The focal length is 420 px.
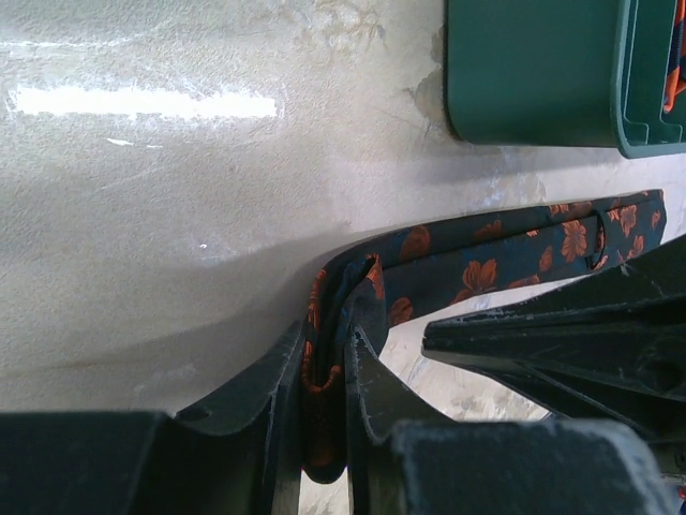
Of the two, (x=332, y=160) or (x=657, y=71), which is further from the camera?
(x=657, y=71)

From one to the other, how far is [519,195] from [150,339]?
242 millimetres

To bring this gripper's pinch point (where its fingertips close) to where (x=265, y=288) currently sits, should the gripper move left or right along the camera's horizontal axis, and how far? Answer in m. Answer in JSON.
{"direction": "left", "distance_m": 0.025}

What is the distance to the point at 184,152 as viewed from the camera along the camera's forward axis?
13.7 centimetres

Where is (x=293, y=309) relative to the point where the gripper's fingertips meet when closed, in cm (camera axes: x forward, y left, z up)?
(2.8, 1.6, 0.4)

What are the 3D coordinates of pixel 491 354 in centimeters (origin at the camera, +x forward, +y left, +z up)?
(14.3, -4.8, -3.2)

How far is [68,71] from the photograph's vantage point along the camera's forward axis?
0.114m

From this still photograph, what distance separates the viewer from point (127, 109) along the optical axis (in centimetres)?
12.4

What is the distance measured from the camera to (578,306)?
4.99 inches

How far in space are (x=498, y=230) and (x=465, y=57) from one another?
106 millimetres

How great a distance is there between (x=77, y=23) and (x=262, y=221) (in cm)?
8.0

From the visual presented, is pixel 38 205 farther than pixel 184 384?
No

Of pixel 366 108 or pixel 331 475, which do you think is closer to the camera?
pixel 331 475

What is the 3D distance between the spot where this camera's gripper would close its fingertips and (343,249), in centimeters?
5.0

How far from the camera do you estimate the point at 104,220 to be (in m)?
0.125

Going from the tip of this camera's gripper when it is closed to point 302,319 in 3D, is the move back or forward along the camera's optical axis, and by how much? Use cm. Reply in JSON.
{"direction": "forward", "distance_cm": 3.2}

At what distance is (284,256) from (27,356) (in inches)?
3.48

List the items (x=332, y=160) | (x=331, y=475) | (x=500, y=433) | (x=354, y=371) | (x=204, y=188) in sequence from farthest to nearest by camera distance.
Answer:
(x=332, y=160)
(x=204, y=188)
(x=331, y=475)
(x=354, y=371)
(x=500, y=433)

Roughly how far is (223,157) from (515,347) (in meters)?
0.118

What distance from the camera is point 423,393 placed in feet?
0.817

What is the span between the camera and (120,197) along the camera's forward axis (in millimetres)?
127

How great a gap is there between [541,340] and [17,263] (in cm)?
15.5

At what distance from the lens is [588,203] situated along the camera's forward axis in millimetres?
345

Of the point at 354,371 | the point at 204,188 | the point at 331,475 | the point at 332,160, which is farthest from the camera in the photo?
the point at 332,160

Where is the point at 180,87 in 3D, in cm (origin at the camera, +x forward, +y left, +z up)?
(13.3, 5.4, 5.6)

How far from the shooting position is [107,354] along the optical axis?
0.132 m

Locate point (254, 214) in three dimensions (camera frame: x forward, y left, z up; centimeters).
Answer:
(15.7, 3.6, 1.8)
